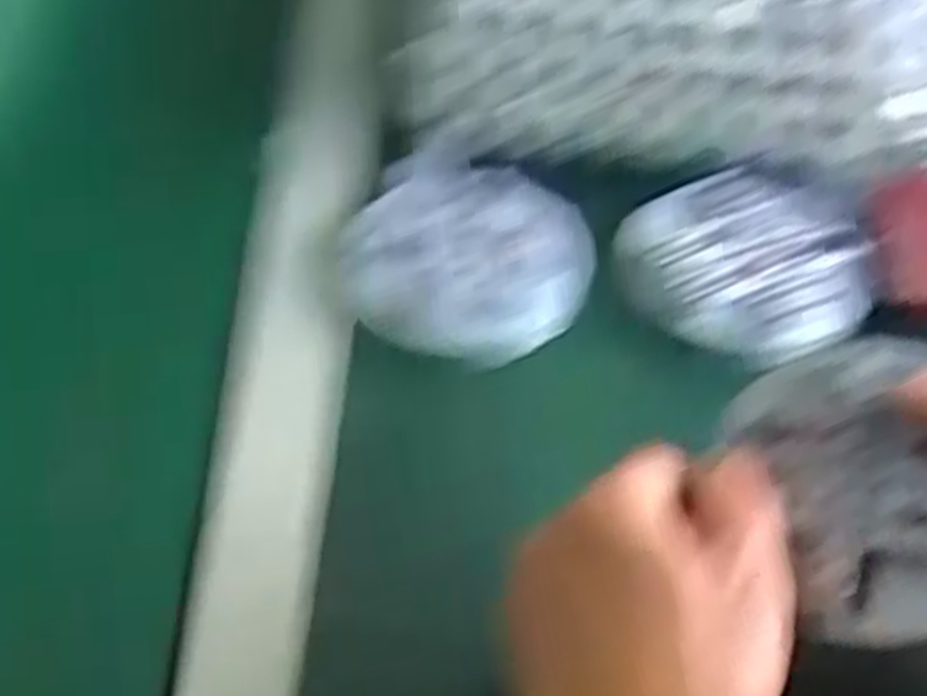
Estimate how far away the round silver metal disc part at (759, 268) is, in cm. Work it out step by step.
Opposite edges: (613, 264), (874, 264)
True size ≈ 12.3 cm
Size in pixels = 874 - 613 = 261 px
Focal length ≈ 1190 px
Distance from the camera = focal length * true size / size in pixels = 1190 * 12.3 / 261 = 56.1 cm
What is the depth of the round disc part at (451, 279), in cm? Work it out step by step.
Opposite edges: (337, 263), (596, 263)
True size ≈ 12.2 cm
Size in pixels = 596 - 337 = 259 px
Distance from the camera = focal length * true size / size in pixels = 1190 * 12.2 / 259 = 56.1 cm
